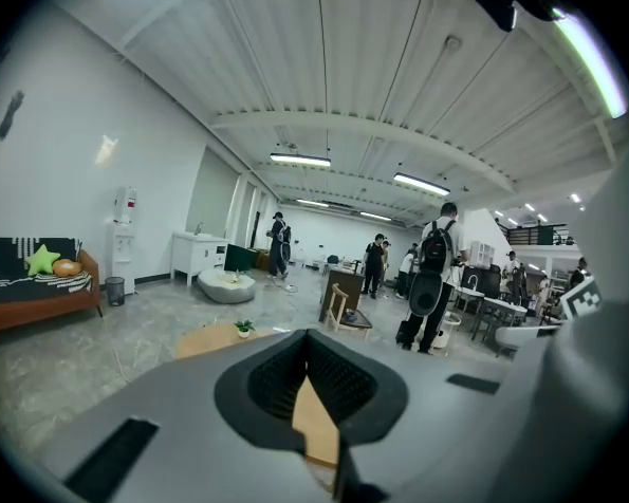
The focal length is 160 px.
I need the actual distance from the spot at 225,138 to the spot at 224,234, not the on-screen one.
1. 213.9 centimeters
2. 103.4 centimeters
1
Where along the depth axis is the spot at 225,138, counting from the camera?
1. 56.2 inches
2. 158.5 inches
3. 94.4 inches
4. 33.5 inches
3
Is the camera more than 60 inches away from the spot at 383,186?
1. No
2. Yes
2
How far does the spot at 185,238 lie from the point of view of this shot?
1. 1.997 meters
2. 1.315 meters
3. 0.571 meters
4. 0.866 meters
1
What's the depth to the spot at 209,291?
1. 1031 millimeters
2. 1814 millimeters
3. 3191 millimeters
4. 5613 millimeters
2
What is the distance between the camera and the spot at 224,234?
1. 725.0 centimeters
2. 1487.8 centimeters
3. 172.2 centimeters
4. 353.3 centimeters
4
